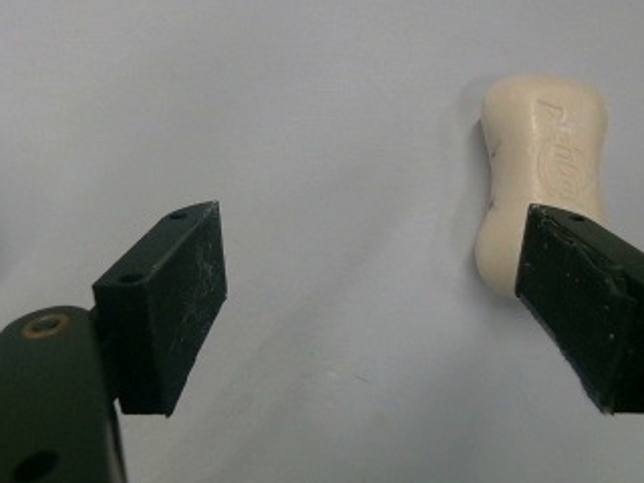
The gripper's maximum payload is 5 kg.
In this picture, how far from the camera is point (576,451), in cm? A rough figure will do. Leave out the unit.
16
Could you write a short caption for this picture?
A robot gripper with dark jaws reaches over a cream-coloured bar of soap on a plain pale surface.
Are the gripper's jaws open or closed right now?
Open
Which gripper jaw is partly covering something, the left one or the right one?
The right jaw is covering part of the pale bar of soap.
Distance of the soap seen at (542,151) from the lens, in cm? A rough figure will do. Leave out the unit.
16
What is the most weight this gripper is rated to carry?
5 kg
